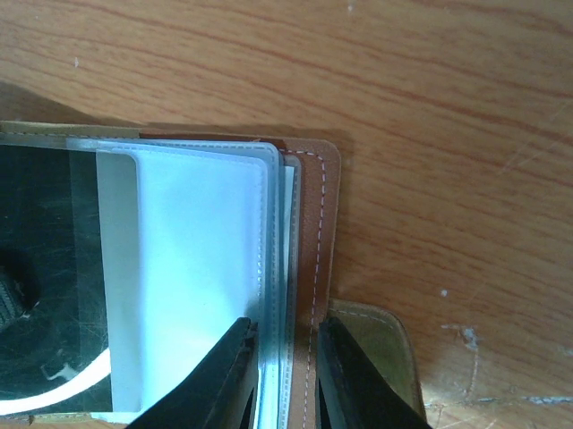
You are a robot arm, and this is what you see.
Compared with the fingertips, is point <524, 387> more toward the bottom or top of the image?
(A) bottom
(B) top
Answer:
(A)
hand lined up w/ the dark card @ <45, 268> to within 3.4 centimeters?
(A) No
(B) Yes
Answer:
(A)
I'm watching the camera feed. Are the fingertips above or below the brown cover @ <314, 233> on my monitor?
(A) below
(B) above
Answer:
(A)
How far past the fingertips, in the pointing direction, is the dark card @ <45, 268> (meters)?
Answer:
0.013 meters
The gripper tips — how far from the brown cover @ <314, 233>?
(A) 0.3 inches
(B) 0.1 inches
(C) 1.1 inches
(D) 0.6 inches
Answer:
(C)
